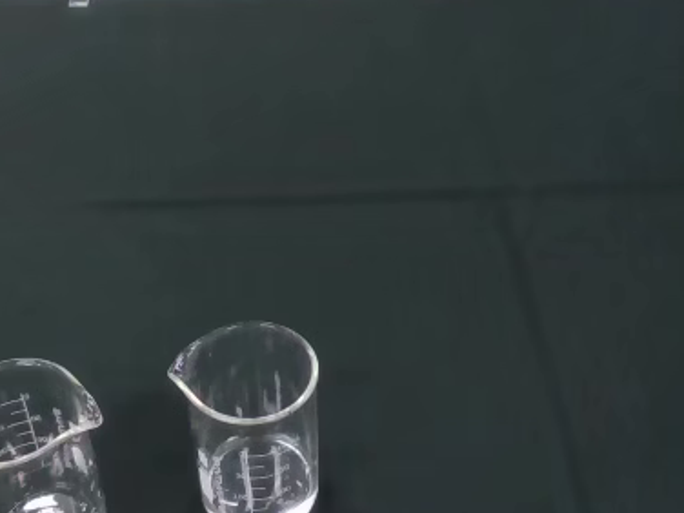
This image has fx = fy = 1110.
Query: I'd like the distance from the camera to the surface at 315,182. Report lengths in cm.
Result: 81.5cm.
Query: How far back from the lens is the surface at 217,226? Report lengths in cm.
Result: 77.8cm.
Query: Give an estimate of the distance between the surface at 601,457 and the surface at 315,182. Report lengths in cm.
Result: 30.0cm.
